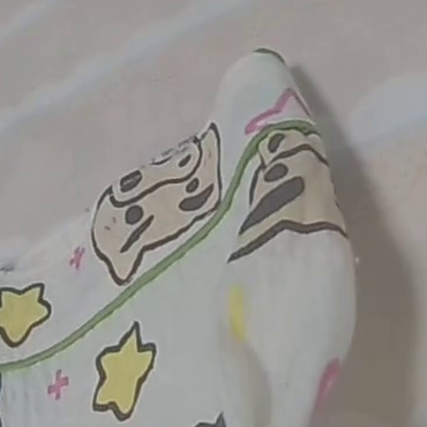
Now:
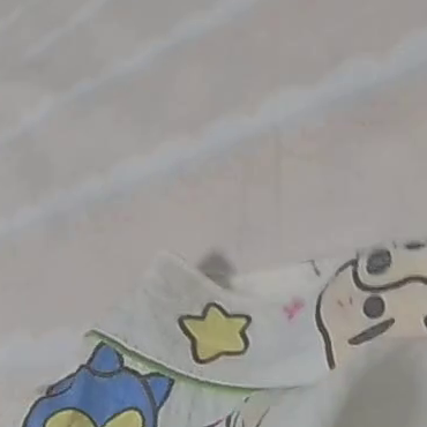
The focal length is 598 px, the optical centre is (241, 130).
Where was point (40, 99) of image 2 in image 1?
out of view
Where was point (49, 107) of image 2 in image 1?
out of view
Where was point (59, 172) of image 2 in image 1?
out of view
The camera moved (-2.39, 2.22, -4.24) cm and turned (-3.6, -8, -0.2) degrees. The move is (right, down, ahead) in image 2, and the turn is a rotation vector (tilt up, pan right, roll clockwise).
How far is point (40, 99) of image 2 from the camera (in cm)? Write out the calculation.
Match in image 1: out of view, so can't triangulate
Depth by eye ~ 37.6 cm
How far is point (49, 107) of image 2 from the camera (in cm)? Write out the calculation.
Match in image 1: out of view, so can't triangulate
Depth by eye ~ 36.4 cm
